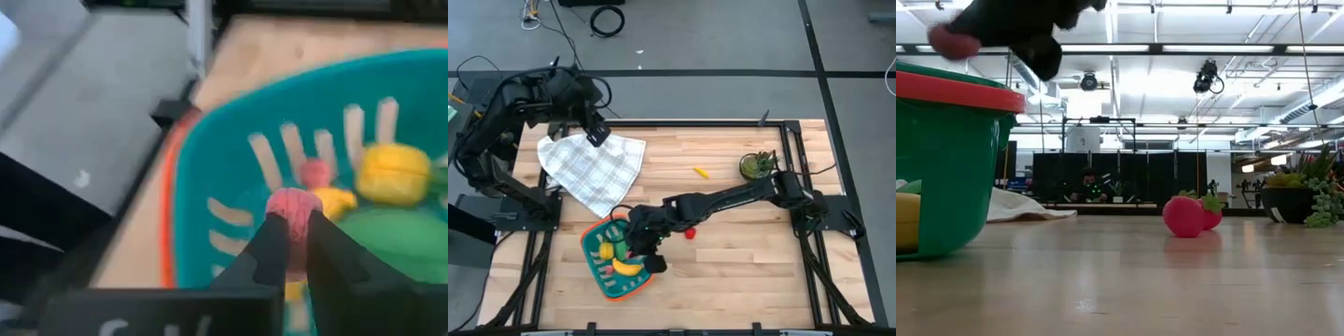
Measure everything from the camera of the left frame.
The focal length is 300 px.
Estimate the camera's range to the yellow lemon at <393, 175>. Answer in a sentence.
Measured from the camera, the yellow lemon at <393, 175> is 224 mm away.
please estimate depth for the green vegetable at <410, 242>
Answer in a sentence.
The camera sees the green vegetable at <410, 242> at a depth of 198 mm.
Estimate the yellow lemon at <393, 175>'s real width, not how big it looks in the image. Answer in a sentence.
The breadth of the yellow lemon at <393, 175> is about 51 mm.
